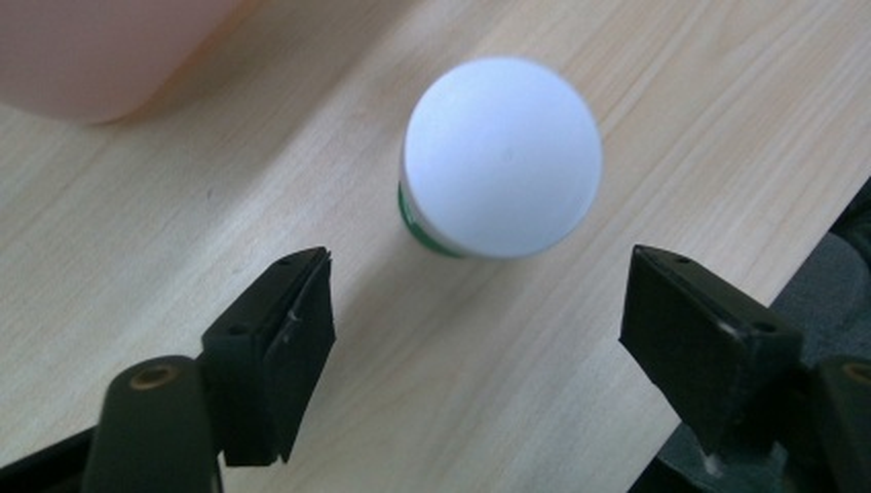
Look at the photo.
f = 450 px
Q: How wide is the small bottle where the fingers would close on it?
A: 0.040 m
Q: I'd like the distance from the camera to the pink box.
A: 0.099 m
